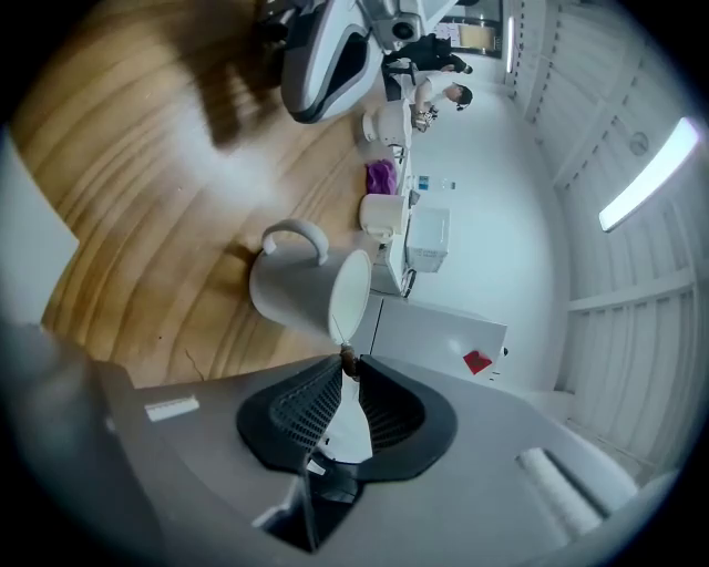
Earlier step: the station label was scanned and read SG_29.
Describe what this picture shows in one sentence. A fisheye wrist view, turned on its side, shows a black-fingered gripper beside a white mug on a wooden table, with other items on the table, another robot gripper or arm nearby, and people in the background of a white room.
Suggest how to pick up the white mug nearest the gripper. Grip it by the handle or rim.
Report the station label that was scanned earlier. The station label scanned earlier was SG_29.
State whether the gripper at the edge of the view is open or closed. The gripper's fingertips are closed together, or nearly so.
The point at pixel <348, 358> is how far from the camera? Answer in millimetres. I'd estimate 104 mm.
